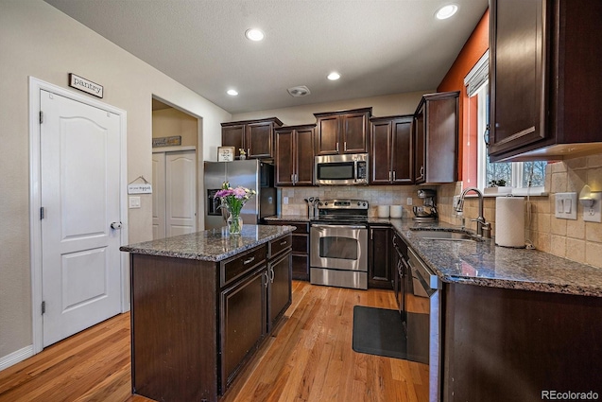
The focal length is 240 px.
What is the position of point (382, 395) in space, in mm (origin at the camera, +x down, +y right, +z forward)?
(1192, 498, 1476)

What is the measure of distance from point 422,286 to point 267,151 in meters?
3.12

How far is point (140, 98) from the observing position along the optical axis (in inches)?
109

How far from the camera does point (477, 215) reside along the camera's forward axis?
2081 mm

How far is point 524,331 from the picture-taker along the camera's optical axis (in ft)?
2.98

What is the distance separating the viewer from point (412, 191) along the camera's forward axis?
366cm

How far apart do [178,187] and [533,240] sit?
4464mm

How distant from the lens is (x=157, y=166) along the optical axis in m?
4.28

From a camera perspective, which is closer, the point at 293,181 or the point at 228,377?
the point at 228,377

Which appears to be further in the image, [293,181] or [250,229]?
[293,181]

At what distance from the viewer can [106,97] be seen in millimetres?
2410

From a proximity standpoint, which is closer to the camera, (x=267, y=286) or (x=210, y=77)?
(x=267, y=286)

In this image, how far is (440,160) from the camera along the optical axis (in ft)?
8.26

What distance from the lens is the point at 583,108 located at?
2.58 feet

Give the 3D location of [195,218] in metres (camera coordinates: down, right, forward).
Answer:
(0.30, -1.77, 4.03)

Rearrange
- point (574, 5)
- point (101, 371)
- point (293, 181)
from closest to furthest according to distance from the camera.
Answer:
point (574, 5) → point (101, 371) → point (293, 181)

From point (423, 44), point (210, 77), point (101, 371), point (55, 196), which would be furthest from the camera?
point (210, 77)

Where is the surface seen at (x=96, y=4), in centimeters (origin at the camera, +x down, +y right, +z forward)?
(-160, -166, 196)

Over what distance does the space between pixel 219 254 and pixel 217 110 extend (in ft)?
11.7

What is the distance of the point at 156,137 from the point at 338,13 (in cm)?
370

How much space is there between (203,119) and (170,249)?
297 centimetres

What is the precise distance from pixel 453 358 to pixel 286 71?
3130mm

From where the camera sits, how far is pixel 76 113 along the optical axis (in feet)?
7.08
